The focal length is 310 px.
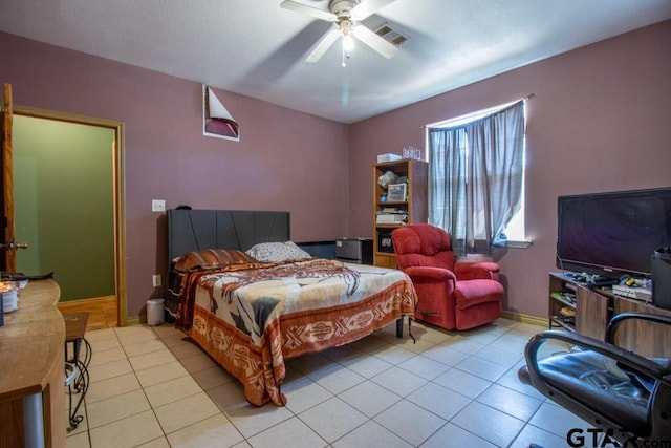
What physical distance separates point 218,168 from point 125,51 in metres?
1.39

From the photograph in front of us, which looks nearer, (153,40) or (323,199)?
(153,40)

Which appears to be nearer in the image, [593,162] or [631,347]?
[631,347]

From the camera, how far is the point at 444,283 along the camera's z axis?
2.87 metres

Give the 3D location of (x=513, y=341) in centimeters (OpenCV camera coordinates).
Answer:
(160, 106, 278)

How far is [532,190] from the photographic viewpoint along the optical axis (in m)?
3.21

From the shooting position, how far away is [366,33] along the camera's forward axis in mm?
2307

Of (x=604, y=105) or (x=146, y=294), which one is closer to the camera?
(x=604, y=105)

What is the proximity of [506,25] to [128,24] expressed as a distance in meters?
3.10

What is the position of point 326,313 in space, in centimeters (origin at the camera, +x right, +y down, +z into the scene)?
(-6, 62, 215)

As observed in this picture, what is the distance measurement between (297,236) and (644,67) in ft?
13.1

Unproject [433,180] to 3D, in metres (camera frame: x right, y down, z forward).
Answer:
(1.26, -0.55, 3.98)

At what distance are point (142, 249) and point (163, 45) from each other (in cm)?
201

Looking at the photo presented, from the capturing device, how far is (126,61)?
10.2 ft

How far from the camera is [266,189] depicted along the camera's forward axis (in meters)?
4.22

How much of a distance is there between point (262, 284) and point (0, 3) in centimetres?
282

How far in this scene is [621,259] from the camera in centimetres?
223

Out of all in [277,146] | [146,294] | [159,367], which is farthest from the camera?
[277,146]

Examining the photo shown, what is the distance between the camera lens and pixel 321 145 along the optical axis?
487 centimetres

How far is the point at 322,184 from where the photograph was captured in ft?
16.0

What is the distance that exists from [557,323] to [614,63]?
235 centimetres

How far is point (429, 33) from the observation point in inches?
105

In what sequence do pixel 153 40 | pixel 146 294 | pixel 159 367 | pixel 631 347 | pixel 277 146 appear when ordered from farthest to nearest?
pixel 277 146
pixel 146 294
pixel 153 40
pixel 159 367
pixel 631 347
